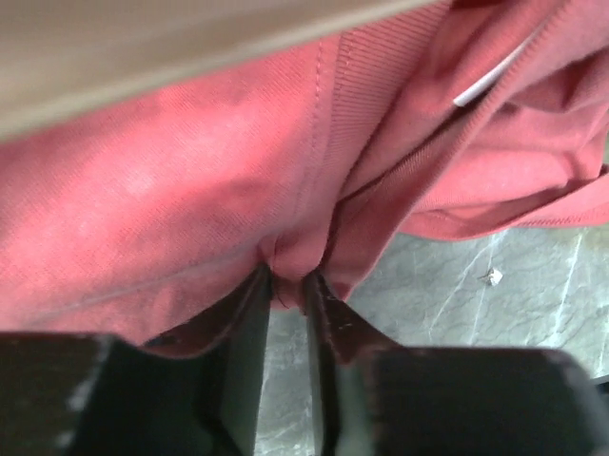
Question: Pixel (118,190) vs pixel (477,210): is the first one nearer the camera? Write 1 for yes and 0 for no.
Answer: 1

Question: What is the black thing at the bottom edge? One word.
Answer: Gripper

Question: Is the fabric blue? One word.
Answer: No

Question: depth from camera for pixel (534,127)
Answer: 152 millimetres

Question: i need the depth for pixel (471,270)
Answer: 194 millimetres

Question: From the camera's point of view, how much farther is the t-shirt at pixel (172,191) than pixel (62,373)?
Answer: 56 millimetres

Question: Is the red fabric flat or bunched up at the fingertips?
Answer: It is bunched up at the fingertips.

